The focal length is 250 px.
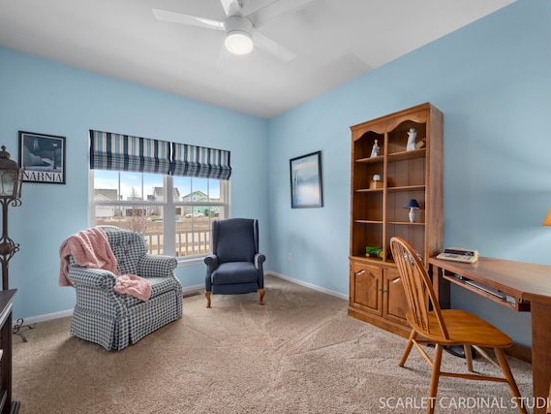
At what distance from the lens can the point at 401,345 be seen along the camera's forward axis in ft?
6.98

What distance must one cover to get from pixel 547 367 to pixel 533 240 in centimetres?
111

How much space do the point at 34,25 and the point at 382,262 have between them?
3689mm

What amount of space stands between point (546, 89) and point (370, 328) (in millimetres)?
2293

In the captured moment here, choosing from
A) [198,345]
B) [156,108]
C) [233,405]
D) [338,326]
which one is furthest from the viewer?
[156,108]

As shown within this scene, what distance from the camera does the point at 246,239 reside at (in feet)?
11.3

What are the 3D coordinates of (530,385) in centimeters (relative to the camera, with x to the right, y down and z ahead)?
(160, 112, 165)

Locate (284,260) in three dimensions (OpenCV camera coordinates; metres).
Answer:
(0.13, 0.86, 4.14)

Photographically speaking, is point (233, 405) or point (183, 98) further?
point (183, 98)

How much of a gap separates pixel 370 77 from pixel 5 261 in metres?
3.97

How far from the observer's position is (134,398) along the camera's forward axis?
4.95ft

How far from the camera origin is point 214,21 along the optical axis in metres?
1.79

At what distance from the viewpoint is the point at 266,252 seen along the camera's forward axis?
440cm

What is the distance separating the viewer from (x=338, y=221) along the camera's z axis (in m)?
3.31

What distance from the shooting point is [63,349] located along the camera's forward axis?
79.3 inches

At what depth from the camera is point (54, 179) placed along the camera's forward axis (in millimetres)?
2594

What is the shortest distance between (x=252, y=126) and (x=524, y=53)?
322 cm

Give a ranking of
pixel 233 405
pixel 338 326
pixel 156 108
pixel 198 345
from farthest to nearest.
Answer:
pixel 156 108, pixel 338 326, pixel 198 345, pixel 233 405

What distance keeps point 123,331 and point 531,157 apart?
3.38m

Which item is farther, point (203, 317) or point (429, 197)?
point (203, 317)

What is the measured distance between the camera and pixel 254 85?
318cm

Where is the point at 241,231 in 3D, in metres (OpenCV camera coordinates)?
(-0.47, 0.33, 3.46)

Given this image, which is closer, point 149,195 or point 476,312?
point 476,312
